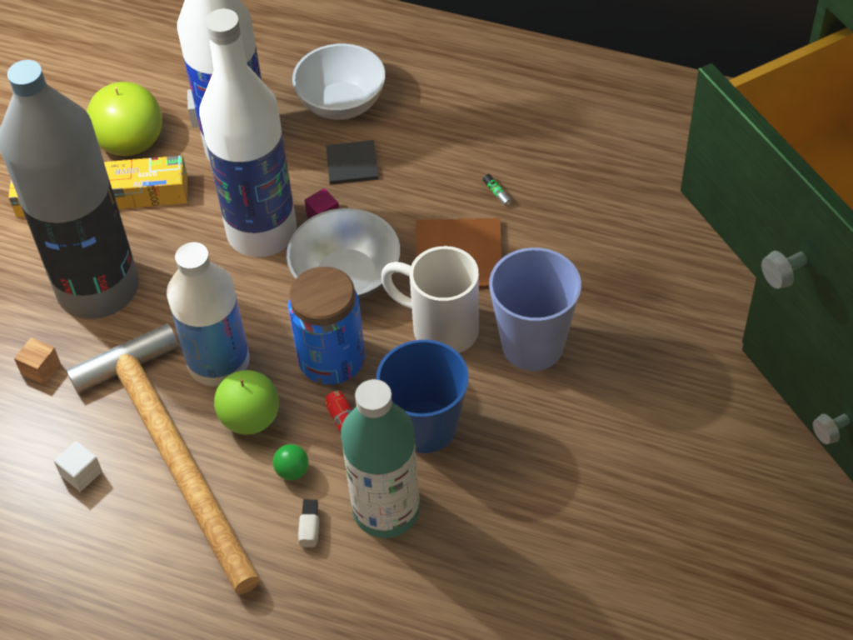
<question>need width of the block at (77,466)
Tell me briefly.</question>
<answer>Around 0.04 m across.</answer>
<question>Quick check: how far is the plug at (309,523) from the cup at (536,296)? Tell me briefly.</question>
<answer>It's about 0.33 m.</answer>
<question>teleop here, will the tile at (351,162) fit between the pads at 0.03 m open?</question>
<answer>no</answer>
<question>depth from camera for the plug at (309,523)
Tell me briefly.</question>
<answer>1.42 m or so.</answer>
<question>Could you estimate how far the block at (77,466) is from the camera? Tell me briefly.</question>
<answer>It's 1.45 m away.</answer>
<question>The tile at (351,162) is how far from the camera? Tell me briefly.</question>
<answer>Looks like 1.70 m.</answer>
